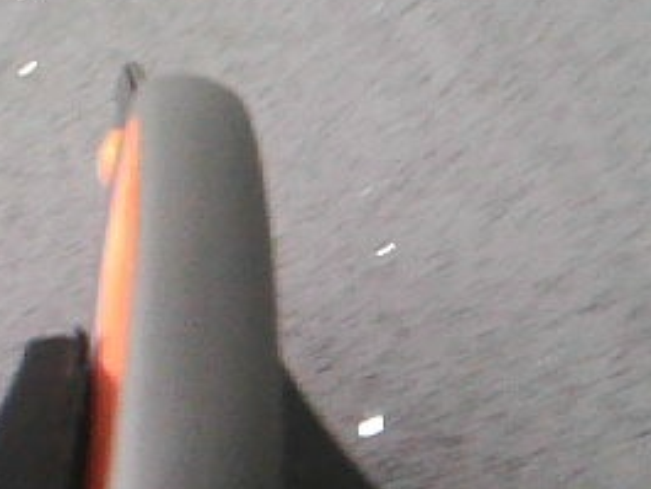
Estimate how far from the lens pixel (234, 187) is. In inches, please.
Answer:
3.4 in
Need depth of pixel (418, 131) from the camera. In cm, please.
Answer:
48.4 cm
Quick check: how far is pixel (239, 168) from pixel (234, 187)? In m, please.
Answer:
0.003 m
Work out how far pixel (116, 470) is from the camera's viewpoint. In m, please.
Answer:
0.074 m
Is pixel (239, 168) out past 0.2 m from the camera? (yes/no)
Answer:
no
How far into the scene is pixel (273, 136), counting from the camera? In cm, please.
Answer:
52.8 cm
